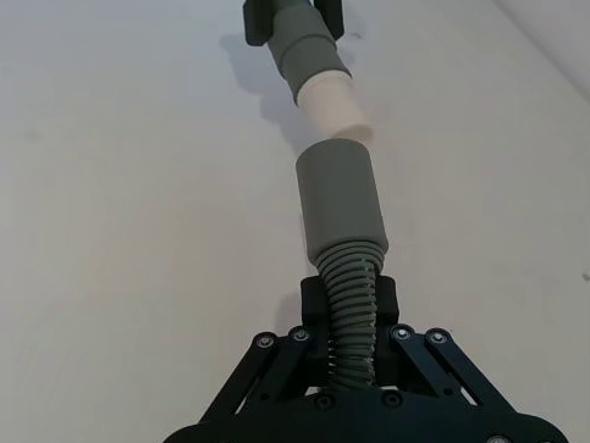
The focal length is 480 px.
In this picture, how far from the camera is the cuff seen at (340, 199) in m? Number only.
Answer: 0.177
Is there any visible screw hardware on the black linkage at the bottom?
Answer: Yes, several screws.
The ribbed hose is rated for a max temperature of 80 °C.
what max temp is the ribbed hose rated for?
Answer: The ribbed hose is rated to 80 °C.
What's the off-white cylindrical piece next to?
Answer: It's next to the open end of the smooth grey sleeve, between that and the other grey fitting.
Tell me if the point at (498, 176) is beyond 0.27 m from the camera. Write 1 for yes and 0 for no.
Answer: 1
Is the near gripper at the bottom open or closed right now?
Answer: It's closed around the ribbed hose.
